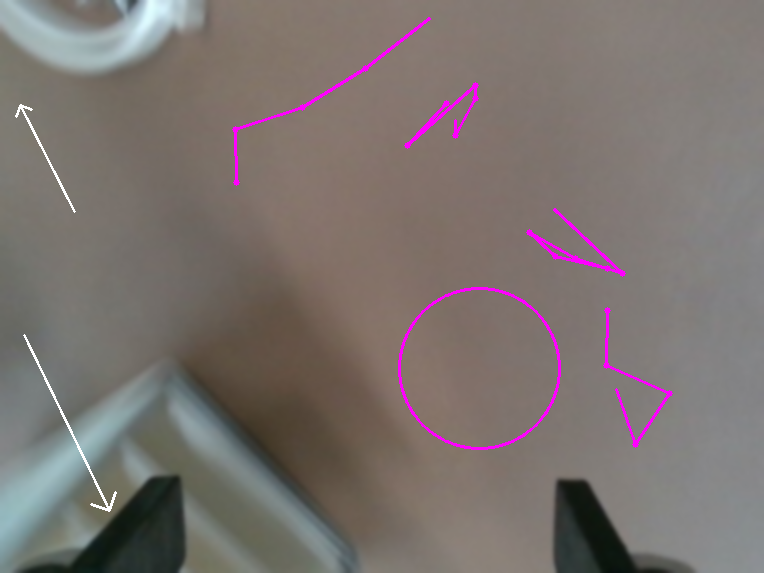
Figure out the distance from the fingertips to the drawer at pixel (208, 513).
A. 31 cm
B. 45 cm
B.

